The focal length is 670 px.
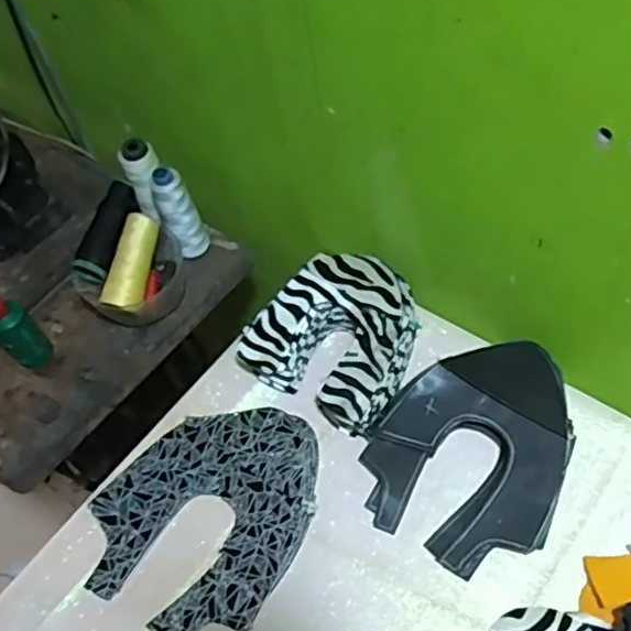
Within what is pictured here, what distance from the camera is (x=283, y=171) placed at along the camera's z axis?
2.650 ft

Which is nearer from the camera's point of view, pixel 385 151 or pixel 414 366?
pixel 385 151

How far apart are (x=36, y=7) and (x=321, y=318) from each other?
49.9 centimetres

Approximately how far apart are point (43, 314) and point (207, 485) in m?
0.32

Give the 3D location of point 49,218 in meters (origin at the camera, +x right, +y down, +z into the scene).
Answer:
(-0.335, -0.113, 0.930)

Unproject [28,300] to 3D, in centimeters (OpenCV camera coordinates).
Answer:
(-33.8, -1.0, 84.9)

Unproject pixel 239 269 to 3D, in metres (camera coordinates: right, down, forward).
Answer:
(-0.090, -0.050, 0.866)

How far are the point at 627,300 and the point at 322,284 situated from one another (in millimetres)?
301

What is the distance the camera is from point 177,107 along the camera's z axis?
2.774 feet

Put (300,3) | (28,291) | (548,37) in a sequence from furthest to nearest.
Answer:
(28,291) → (300,3) → (548,37)

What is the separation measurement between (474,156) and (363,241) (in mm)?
203

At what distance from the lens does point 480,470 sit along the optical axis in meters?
0.64

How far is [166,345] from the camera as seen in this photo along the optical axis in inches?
31.96

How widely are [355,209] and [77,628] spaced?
49.9cm

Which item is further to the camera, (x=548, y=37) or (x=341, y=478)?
(x=341, y=478)

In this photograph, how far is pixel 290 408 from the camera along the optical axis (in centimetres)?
72.6

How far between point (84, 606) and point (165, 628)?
0.273 ft

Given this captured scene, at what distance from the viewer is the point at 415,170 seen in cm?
63.5

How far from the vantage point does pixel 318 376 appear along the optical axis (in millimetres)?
738

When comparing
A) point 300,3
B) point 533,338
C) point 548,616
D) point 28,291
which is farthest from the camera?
point 28,291

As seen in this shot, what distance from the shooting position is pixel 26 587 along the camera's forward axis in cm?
62.1

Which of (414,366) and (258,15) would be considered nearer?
(258,15)

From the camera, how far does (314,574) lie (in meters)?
0.60
